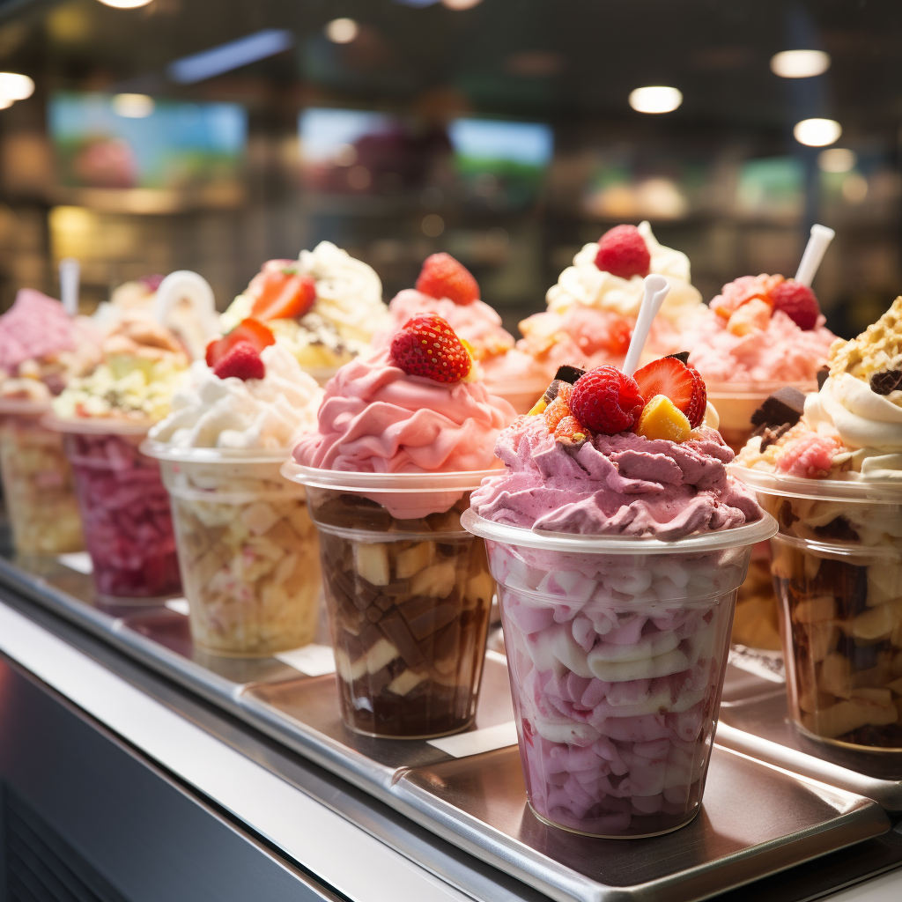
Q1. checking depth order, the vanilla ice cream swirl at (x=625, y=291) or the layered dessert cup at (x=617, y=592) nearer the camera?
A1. The layered dessert cup.

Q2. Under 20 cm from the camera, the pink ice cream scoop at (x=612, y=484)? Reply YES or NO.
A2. NO.

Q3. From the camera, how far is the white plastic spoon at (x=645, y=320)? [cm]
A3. 58.3 cm.

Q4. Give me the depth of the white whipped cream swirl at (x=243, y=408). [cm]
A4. 75.5 cm.

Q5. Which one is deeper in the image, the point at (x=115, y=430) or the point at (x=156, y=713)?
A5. The point at (x=115, y=430).

